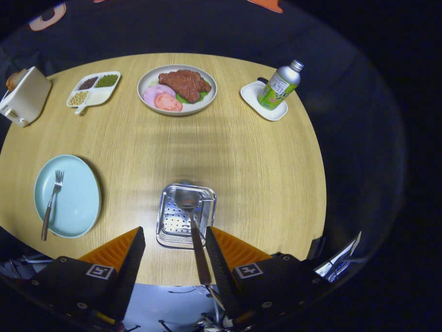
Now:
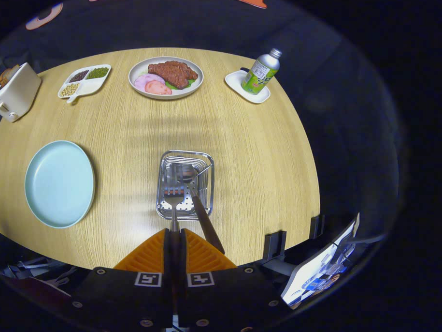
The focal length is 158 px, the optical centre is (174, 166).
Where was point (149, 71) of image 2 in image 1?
[159, 81]
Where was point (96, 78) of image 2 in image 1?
[105, 86]
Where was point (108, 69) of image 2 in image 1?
[118, 77]
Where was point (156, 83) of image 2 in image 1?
[166, 96]
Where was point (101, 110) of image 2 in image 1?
[109, 123]
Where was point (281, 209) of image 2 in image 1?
[283, 232]
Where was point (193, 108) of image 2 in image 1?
[204, 126]
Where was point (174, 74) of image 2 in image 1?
[185, 86]
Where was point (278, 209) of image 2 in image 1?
[280, 232]
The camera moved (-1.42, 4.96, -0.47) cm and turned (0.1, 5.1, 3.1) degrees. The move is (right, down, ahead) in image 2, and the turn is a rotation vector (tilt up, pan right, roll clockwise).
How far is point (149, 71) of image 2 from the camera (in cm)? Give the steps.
Same point in image 1: (159, 81)
Lens distortion: too large to triangulate
Estimated depth ≈ 35.8 cm
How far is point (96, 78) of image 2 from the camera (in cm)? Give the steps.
Same point in image 1: (105, 86)
Lens distortion: too large to triangulate
Estimated depth ≈ 35.5 cm
